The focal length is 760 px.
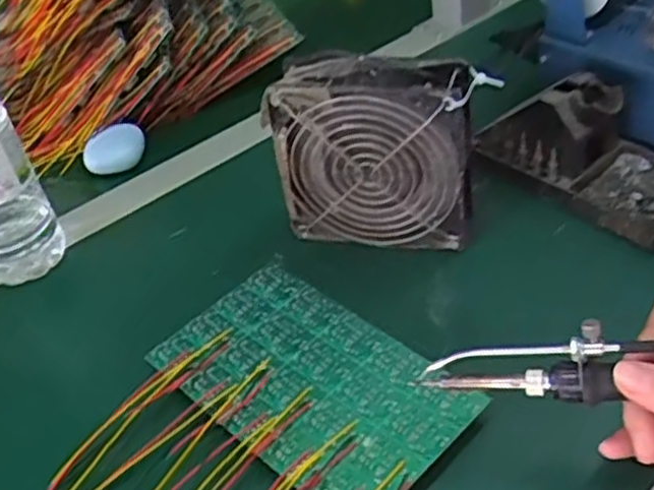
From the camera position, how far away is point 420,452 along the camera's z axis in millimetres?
383

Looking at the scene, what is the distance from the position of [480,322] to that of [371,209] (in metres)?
0.125

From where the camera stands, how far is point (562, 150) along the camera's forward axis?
0.509 metres

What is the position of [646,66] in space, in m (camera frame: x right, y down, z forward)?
(0.218, -0.122, 0.521)

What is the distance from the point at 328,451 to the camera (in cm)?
38.9

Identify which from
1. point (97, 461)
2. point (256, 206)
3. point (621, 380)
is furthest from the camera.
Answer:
point (256, 206)

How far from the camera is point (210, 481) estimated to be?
15.40 inches

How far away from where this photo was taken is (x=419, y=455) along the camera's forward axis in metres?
0.381

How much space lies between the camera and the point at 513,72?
0.625 metres

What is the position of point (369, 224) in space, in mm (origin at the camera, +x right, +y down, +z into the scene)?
(29, -14, 510)

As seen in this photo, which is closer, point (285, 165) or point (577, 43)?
point (285, 165)

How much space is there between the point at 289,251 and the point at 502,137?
0.171m

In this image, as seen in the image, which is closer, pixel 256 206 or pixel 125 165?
pixel 256 206

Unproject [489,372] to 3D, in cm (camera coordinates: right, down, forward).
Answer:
(7.8, 6.1, 36.4)

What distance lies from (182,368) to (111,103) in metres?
0.308

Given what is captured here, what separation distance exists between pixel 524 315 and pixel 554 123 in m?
0.135

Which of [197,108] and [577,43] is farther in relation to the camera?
[197,108]

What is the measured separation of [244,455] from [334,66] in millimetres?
235

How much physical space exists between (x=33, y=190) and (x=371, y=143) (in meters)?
0.251

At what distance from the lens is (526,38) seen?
0.589m

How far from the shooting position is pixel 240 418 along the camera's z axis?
0.415 metres

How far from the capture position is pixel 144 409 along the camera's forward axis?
1.388 ft

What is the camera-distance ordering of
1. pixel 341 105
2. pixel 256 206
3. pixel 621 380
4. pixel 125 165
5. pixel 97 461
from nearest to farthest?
pixel 621 380 → pixel 97 461 → pixel 341 105 → pixel 256 206 → pixel 125 165
